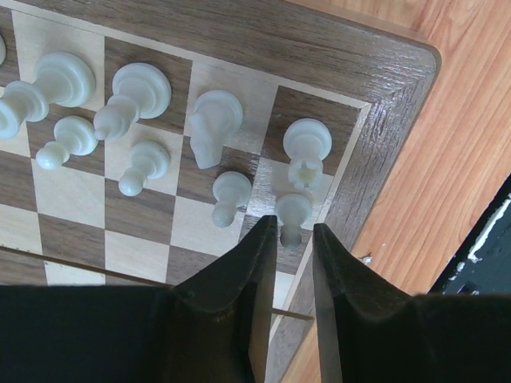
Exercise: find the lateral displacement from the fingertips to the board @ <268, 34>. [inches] 0.3 inches to the left
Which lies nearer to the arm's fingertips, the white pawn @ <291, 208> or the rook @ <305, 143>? The white pawn
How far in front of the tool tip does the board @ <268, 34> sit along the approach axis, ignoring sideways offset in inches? Approximately 1.3 inches
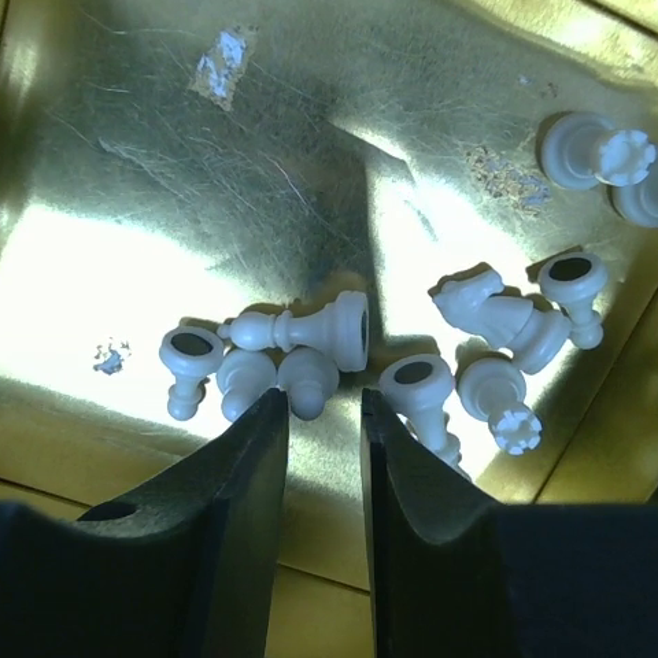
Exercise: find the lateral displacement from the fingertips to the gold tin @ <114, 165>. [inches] 1.9 inches to the left
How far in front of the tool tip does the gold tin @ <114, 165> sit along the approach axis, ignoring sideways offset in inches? Approximately 1.5 inches
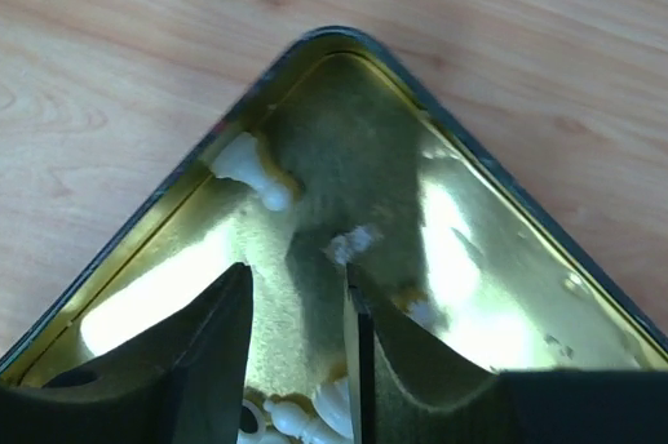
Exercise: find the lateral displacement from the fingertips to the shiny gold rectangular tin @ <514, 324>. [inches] 2.6 inches to the right
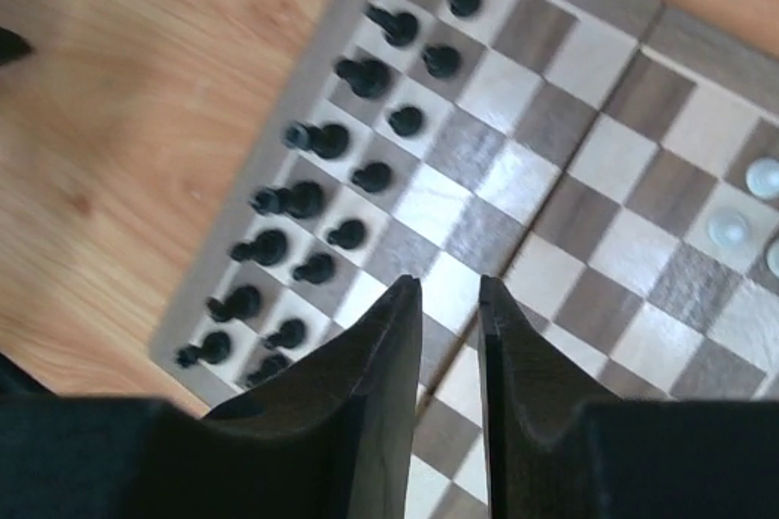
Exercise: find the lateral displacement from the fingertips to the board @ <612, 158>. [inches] 2.6 inches to the right
